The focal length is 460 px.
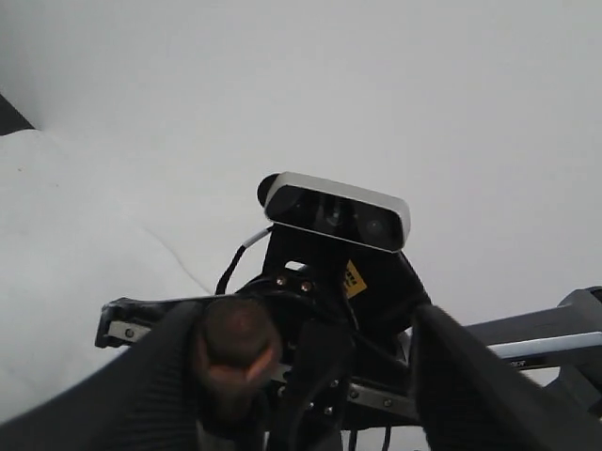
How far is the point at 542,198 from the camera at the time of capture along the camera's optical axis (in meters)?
0.585

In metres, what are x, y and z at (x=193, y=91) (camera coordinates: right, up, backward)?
(-0.142, 0.149, -0.611)

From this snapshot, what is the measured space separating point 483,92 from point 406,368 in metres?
0.435

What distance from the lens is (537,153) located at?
56.8 cm

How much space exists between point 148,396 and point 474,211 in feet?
1.902

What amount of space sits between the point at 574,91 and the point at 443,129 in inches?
5.79

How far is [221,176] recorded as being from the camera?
0.648 metres

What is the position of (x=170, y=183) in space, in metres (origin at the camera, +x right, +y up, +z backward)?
(-0.186, 0.031, -0.661)

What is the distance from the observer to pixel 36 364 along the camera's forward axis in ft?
1.374

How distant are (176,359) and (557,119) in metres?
0.576

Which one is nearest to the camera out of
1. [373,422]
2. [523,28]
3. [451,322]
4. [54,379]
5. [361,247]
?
[451,322]

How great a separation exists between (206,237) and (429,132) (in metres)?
0.345

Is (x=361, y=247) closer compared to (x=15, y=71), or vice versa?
(x=361, y=247)

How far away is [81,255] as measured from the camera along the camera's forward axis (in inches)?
22.32

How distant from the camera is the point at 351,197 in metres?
0.218

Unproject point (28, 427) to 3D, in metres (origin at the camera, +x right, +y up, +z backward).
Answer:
(-0.038, -0.031, -0.065)

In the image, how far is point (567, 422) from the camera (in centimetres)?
6.9

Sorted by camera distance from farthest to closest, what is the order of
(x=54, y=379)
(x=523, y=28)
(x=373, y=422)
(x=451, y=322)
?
(x=523, y=28) > (x=54, y=379) > (x=373, y=422) > (x=451, y=322)

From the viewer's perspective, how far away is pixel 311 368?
0.558 feet

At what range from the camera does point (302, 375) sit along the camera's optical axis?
0.166 m

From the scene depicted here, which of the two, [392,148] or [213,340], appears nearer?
[213,340]

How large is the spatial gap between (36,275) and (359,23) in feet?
1.483

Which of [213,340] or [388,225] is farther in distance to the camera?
[388,225]
